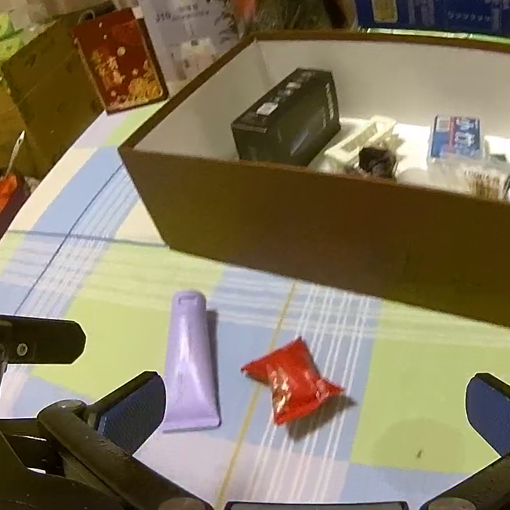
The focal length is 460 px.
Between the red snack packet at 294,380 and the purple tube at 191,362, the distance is 3.1 inches.
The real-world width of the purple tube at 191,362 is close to 1.5 inches.
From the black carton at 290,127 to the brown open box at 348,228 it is 6.7 inches.
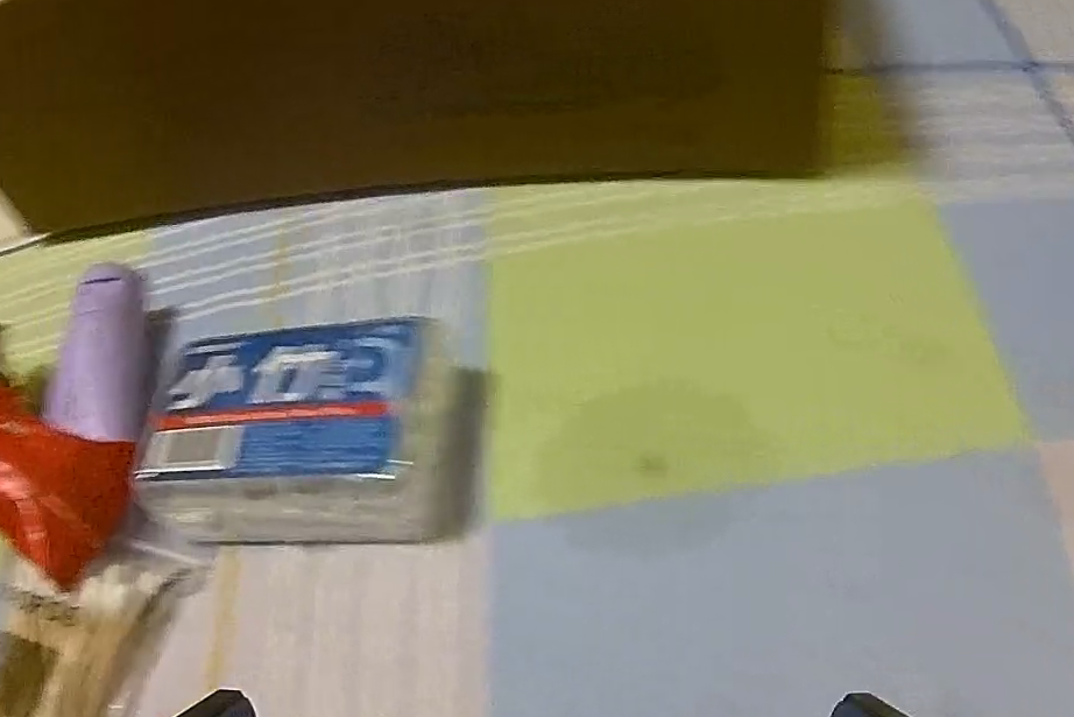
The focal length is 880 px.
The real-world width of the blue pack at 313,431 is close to 2.3 inches.
